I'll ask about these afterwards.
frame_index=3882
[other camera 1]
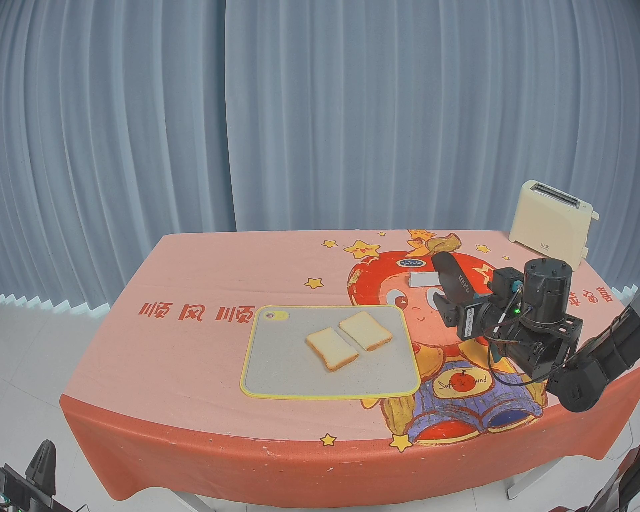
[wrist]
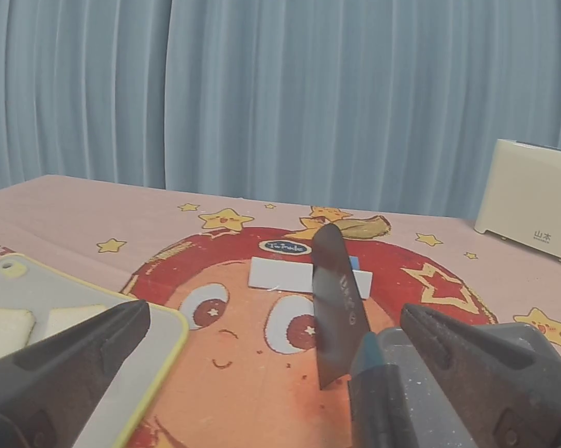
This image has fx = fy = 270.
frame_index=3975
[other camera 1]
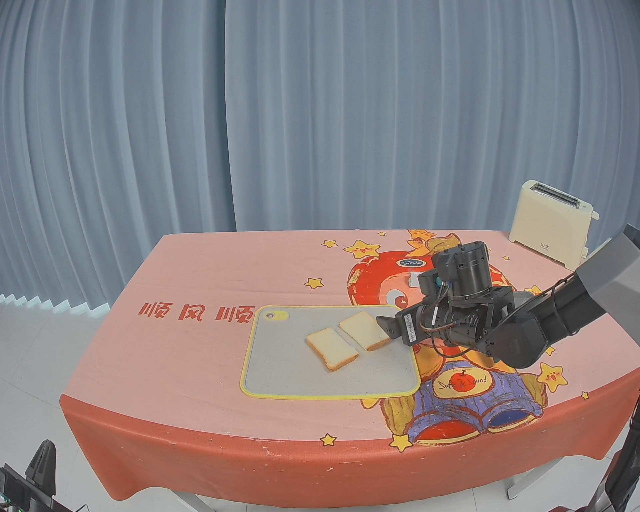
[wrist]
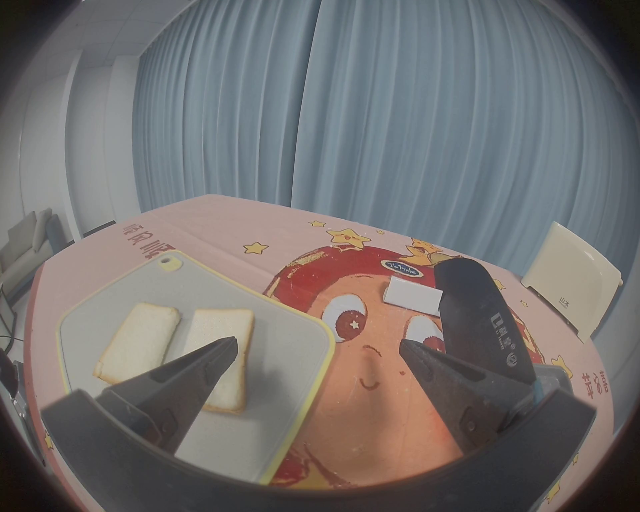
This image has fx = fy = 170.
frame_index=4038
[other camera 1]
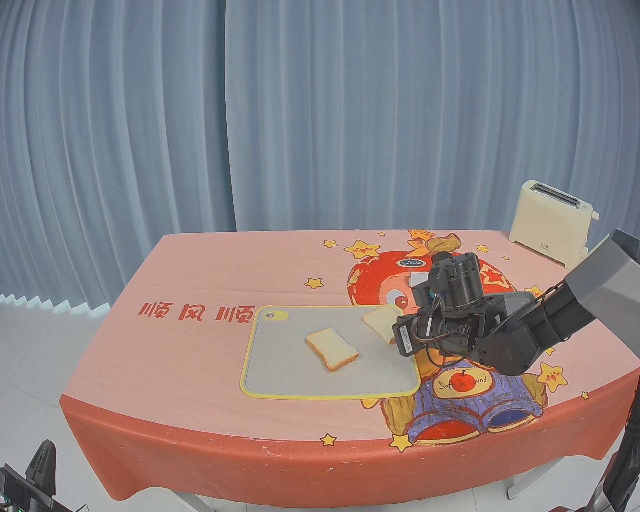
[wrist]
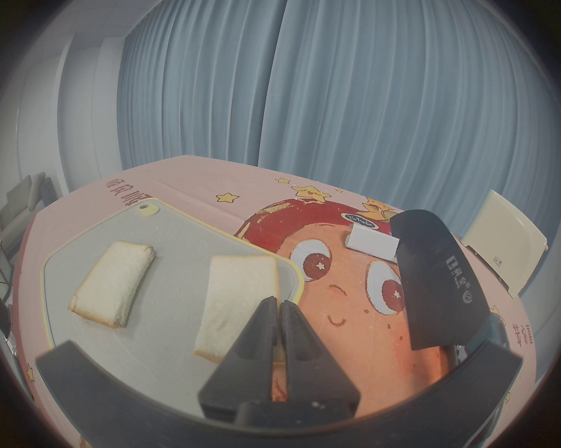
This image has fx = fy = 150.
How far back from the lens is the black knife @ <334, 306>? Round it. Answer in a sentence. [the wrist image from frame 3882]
The camera sees the black knife @ <334, 306> at a depth of 19 centimetres.
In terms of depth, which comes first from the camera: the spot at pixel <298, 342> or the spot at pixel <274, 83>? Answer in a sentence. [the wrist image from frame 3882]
Comparing the spot at pixel <298, 342> and the spot at pixel <274, 83>, the smaller distance from the camera belongs to the spot at pixel <298, 342>.
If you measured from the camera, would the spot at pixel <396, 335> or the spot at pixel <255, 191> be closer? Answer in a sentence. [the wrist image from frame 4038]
Between the spot at pixel <396, 335> and the spot at pixel <255, 191>, the one that comes first in depth is the spot at pixel <396, 335>.
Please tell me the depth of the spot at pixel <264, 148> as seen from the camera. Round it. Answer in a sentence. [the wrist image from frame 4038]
The spot at pixel <264, 148> has a depth from the camera of 86 centimetres.
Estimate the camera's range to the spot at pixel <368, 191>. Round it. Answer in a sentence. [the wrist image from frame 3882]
The spot at pixel <368, 191> appears at a camera distance of 95 centimetres.
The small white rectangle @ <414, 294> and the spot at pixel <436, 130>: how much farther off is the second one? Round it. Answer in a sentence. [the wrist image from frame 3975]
The depth offset of the spot at pixel <436, 130> relative to the small white rectangle @ <414, 294> is 40 centimetres.
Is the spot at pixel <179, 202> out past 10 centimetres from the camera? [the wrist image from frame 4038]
Yes
